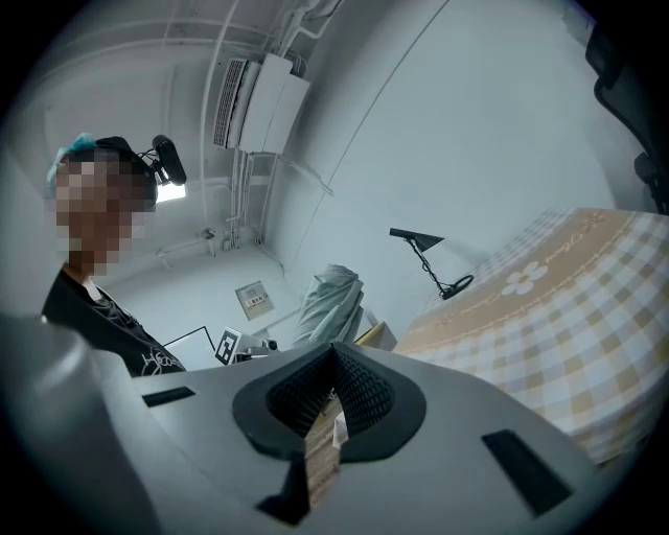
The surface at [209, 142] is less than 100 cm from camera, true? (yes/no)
No.

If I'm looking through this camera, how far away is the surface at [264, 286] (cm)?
256.1 cm.

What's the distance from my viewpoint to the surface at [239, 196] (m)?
1.977 m.

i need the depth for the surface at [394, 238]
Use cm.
123.5 cm.

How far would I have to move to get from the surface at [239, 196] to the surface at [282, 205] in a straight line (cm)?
64.3 cm.

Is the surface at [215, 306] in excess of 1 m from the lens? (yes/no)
Yes.

